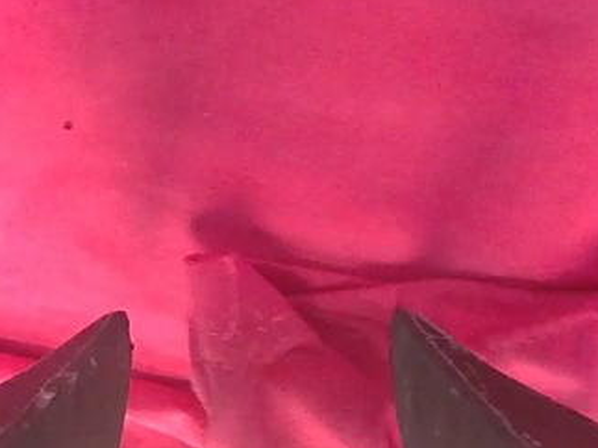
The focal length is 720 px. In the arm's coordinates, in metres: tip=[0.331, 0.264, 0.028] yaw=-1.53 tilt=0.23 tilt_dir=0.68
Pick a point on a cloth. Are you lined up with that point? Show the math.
Cloth: at (252, 69)
Spot straight below the gripper: (258, 323)
Gap right in the picture ≈ -0.002 m
Gap up in the picture ≈ 0.052 m
Picture right, in the arm's axes = (cos(yaw), sin(yaw)) = (cos(-1.53), sin(-1.53)) = (0.041, -0.999)
Picture up, in the arm's axes = (-sin(yaw), cos(yaw)) = (0.999, 0.041)
Move = gap right × picture right + gap up × picture up = -0.002 × (0.041, -0.999) + 0.052 × (0.999, 0.041) = (0.052, 0.004) m
New position = tip + move = (0.331, 0.264) + (0.052, 0.004) = (0.383, 0.268) m
Distance to move = √(0.052² + 0.004²) = 0.052 m
Lined up (within 0.02 m)? 0.052 ≥ 0.02, so no
